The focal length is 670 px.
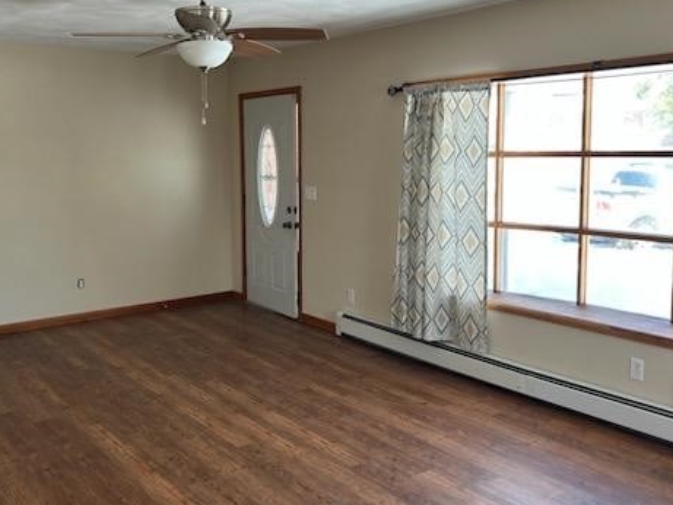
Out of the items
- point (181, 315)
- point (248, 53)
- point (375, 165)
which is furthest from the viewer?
point (181, 315)

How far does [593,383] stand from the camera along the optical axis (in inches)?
155

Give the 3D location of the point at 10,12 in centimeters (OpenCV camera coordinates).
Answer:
(-201, -148, 398)

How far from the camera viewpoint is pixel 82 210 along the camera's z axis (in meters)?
5.84

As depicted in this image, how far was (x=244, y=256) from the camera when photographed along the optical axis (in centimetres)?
673

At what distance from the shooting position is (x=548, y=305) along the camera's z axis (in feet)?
13.9

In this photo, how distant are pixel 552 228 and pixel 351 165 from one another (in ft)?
5.61

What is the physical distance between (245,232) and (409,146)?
2511 millimetres

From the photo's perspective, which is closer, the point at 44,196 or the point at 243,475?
the point at 243,475

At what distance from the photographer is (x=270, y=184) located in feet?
20.5

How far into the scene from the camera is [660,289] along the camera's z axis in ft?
12.7

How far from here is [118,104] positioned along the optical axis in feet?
19.4

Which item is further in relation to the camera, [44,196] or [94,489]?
[44,196]

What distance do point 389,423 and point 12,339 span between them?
3.34m

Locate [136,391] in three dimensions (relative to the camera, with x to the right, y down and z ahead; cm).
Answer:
(-128, 89, 431)

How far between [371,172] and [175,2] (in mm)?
2014

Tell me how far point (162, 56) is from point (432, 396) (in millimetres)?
3957

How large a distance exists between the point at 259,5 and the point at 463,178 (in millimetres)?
1674

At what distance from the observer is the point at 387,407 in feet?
13.4

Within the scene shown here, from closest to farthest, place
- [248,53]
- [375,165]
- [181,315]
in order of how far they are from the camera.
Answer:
1. [248,53]
2. [375,165]
3. [181,315]

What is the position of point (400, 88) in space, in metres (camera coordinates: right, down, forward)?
(0.46, -1.17, 4.79)

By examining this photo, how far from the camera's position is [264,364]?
16.0 ft

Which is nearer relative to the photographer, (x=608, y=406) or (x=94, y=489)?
(x=94, y=489)
